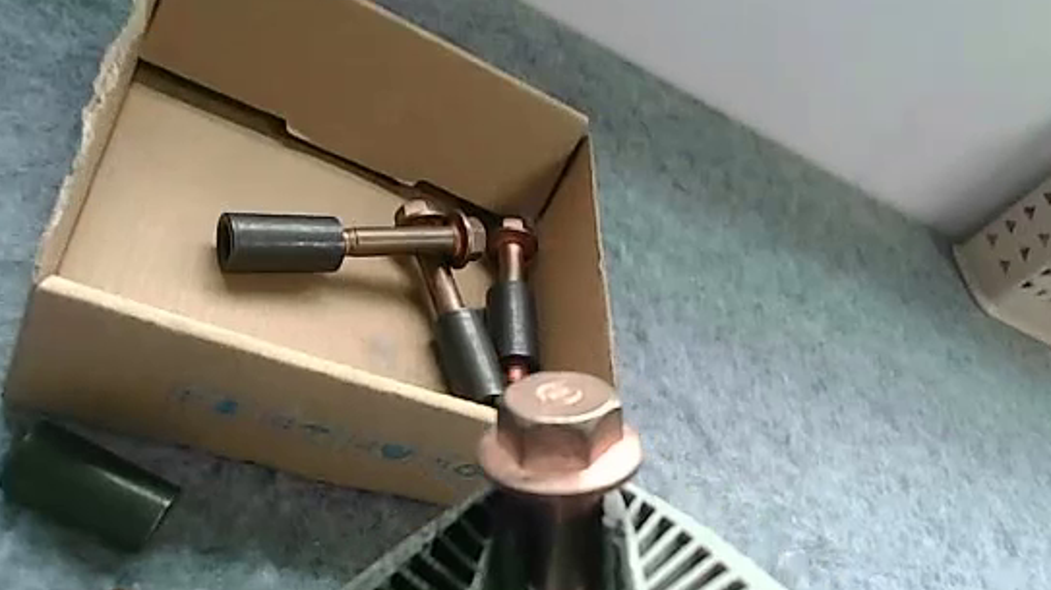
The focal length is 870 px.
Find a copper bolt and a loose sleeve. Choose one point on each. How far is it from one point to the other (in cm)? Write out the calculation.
Copper bolt: pixel (560, 544), depth ~ 11.4 cm
Loose sleeve: pixel (82, 482), depth ~ 19.7 cm
Offset across the image ~ 11.1 cm
Depth offset = 19.7 - 11.4 = 8.3 cm
Distance = sqrt(offset across the image**2 + depth offset**2) = sqrt(11.1**2 + 8.3**2) = 13.9 cm
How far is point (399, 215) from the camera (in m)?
0.307
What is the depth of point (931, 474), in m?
0.459
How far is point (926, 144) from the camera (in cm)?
58.8
